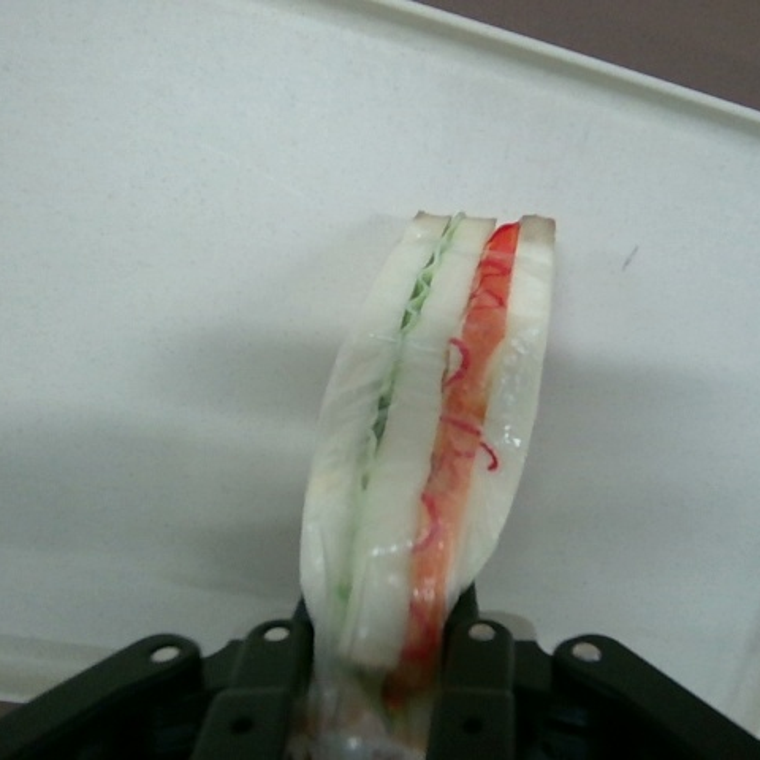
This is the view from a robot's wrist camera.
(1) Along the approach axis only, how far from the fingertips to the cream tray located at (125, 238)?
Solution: 5.5 cm.
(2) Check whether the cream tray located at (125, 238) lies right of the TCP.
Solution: No.
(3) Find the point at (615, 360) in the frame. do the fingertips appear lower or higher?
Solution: Lower.
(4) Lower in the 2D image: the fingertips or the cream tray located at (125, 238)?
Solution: The fingertips.
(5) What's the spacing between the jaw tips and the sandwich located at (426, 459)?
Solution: 4.8 cm.
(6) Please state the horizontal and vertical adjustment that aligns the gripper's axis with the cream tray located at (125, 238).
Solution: Left by 9.3 cm, then up by 9.4 cm.
